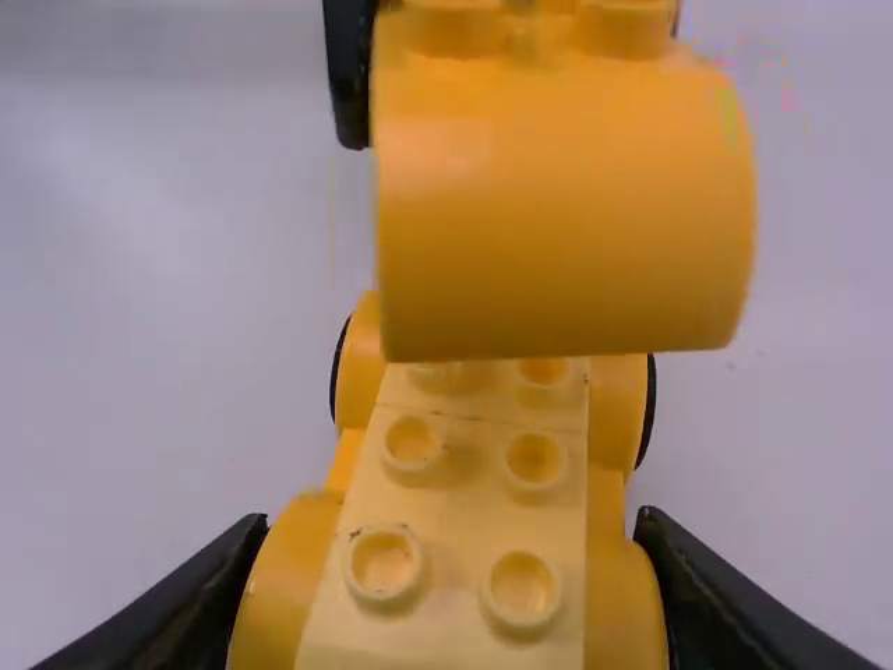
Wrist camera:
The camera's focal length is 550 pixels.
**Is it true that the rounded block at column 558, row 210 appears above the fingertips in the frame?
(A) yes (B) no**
A

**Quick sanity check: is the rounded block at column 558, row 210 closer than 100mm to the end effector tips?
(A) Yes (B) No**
A

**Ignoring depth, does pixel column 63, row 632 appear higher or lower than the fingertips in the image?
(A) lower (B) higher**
A

